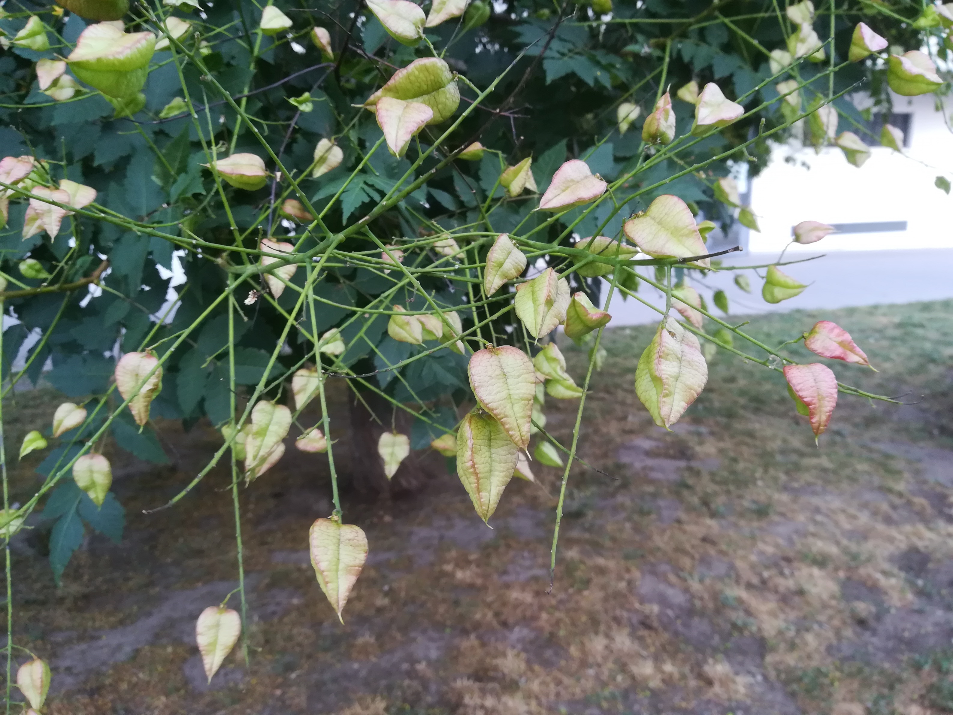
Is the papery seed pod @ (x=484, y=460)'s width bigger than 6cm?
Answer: no
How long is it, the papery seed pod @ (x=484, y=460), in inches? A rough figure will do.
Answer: around 2in
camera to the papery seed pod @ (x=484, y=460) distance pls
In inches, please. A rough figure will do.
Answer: around 14in
